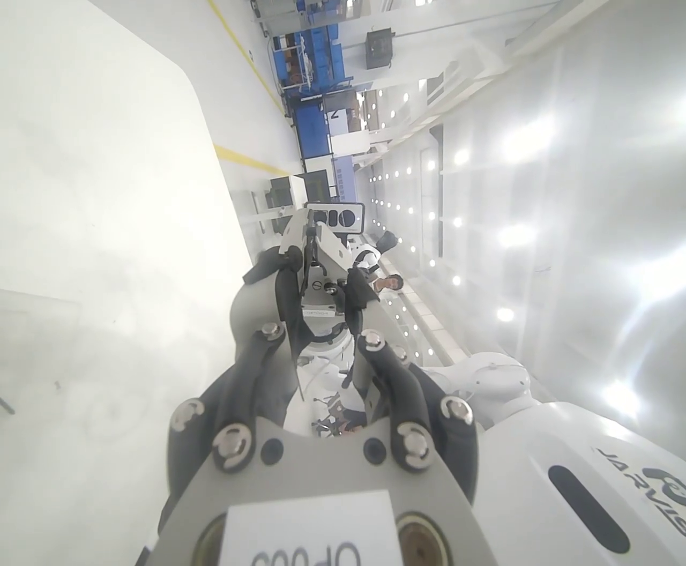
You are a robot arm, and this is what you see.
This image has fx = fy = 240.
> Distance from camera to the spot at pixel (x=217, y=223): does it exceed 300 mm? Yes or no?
Yes.
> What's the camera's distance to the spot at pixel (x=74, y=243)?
About 248 mm.
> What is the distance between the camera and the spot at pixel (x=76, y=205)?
About 256 mm.
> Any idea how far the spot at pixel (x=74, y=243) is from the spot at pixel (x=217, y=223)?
About 318 mm.
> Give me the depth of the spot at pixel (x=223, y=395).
About 74 mm.
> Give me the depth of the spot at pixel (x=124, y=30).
About 353 mm.
